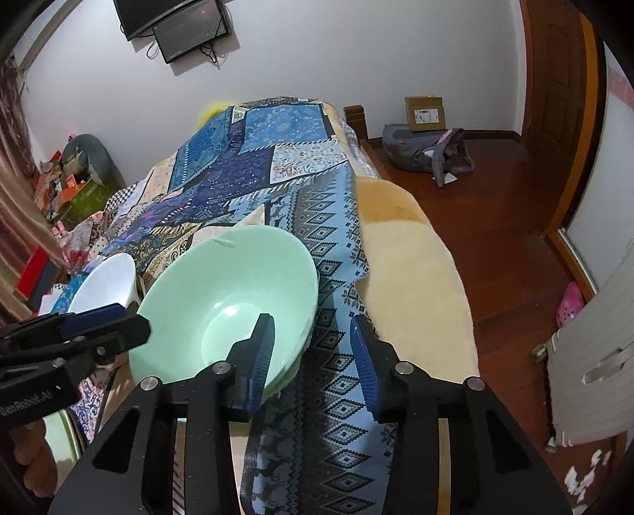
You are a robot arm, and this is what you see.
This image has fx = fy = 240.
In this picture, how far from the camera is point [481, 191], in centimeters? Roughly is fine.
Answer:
98 centimeters.
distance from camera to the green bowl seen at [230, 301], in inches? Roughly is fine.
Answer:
7 inches.
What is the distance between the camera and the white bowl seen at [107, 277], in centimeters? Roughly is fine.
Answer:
23 centimeters.
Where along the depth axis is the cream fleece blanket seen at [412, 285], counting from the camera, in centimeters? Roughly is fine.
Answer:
14 centimeters.
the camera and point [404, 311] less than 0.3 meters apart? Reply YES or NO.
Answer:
YES.
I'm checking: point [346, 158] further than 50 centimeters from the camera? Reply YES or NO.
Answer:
NO.
